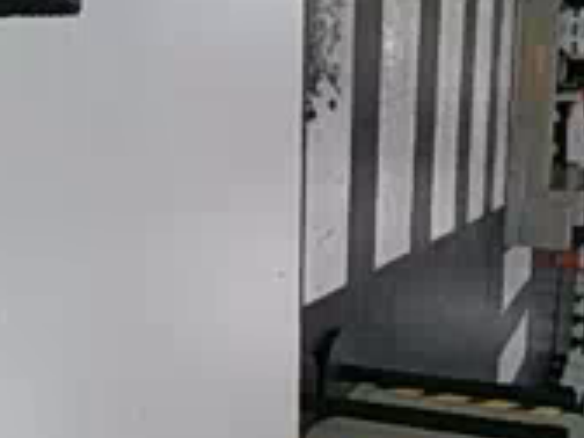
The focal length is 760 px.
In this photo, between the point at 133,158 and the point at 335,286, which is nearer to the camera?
the point at 133,158

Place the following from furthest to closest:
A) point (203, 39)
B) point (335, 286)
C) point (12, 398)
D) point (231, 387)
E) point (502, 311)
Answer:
point (502, 311), point (335, 286), point (231, 387), point (203, 39), point (12, 398)

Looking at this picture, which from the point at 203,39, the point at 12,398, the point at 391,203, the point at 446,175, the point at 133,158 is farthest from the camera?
the point at 446,175

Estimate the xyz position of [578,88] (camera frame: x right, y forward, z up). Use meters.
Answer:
(3.559, 9.090, 1.621)

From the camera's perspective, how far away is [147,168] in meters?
0.43

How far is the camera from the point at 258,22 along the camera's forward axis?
531 millimetres

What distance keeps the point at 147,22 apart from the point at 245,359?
0.25m

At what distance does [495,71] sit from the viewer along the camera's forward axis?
5456 mm

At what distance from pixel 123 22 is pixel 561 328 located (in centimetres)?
1223.2

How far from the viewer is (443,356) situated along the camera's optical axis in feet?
14.90

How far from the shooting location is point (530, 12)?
261.20 inches

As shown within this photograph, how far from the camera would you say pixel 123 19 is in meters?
0.41

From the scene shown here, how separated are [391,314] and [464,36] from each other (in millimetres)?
1875

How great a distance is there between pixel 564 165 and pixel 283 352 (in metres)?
9.22

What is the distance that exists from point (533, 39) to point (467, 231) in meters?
2.69

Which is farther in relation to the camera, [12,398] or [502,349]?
[502,349]

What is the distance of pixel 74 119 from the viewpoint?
1.245ft

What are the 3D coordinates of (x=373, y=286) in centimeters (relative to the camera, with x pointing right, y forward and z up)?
(35.4, 320.6, -29.0)

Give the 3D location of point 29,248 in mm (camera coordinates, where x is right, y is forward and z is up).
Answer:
(-119, 358, -14)

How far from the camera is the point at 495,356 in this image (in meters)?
6.36

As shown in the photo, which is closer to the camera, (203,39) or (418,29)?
(203,39)

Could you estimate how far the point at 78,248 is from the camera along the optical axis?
0.39 meters

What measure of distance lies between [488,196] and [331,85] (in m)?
3.21
